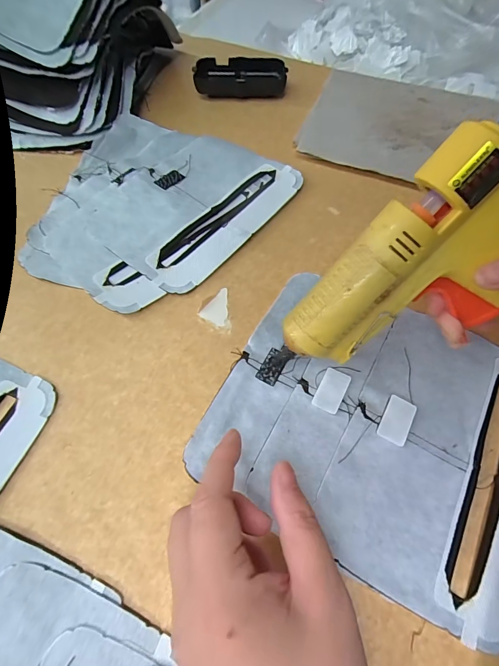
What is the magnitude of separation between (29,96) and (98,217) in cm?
16.8

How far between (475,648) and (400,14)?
713 mm

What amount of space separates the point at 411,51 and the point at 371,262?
503 millimetres

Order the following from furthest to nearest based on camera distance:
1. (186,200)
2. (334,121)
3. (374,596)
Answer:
(334,121) → (186,200) → (374,596)

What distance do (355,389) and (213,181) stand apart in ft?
0.805

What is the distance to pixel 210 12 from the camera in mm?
852

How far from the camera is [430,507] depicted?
0.225 m

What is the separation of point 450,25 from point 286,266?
19.12 inches

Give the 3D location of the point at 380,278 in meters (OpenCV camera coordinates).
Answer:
(0.079, -0.033, 0.211)

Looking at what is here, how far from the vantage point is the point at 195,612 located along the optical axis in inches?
5.48

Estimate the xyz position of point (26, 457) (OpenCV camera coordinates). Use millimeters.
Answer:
(-154, 86, 242)

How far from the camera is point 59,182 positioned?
37.1cm

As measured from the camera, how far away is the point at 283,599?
0.145 m

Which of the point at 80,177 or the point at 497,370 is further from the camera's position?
the point at 80,177

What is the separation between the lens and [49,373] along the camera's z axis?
0.889ft

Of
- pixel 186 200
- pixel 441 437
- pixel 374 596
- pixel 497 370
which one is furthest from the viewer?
pixel 186 200

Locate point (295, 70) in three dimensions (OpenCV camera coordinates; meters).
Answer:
(0.063, -0.355, 0.474)

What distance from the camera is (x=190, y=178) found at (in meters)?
0.356

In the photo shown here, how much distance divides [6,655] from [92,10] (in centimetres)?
51.3

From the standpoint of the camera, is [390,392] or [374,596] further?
[390,392]

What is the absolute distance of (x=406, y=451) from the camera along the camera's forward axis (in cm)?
23.8

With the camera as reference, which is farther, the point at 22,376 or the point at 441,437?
the point at 22,376

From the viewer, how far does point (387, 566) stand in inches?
8.26
